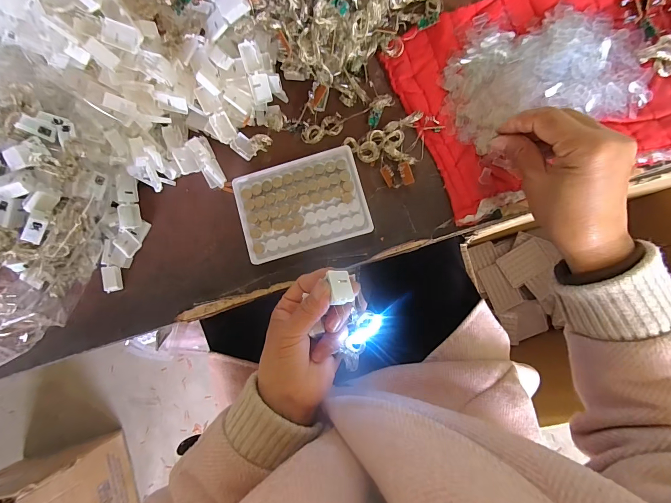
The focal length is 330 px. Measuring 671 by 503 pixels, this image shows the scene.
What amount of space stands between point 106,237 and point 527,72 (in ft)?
1.52

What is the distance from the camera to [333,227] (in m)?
0.34

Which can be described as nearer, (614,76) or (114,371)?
(614,76)

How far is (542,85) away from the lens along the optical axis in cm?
32.5

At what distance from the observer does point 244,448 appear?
274 mm

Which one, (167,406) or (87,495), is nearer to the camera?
(87,495)

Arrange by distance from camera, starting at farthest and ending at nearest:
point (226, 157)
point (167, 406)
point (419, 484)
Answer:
point (167, 406)
point (226, 157)
point (419, 484)

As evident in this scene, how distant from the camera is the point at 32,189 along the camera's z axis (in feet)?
0.93

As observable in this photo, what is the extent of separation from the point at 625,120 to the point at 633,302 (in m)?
0.20

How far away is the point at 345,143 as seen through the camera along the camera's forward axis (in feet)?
1.14

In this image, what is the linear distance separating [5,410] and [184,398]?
65.7 centimetres

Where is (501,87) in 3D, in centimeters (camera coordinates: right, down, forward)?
(16.8, -16.6, 33.1)

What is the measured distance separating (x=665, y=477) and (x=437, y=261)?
0.914 feet

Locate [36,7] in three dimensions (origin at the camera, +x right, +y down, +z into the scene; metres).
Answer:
(-0.263, -0.214, 0.287)

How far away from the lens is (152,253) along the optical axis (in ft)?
1.18

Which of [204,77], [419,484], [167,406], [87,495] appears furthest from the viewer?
[167,406]

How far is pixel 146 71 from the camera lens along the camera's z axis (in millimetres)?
295

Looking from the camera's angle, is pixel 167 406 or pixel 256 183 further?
pixel 167 406

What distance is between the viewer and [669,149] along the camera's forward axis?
31.8 centimetres

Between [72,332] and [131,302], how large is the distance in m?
0.08

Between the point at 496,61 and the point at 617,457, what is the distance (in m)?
0.36

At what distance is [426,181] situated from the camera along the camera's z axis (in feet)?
1.12

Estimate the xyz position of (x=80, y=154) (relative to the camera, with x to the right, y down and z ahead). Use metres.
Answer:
(-0.234, -0.089, 0.300)
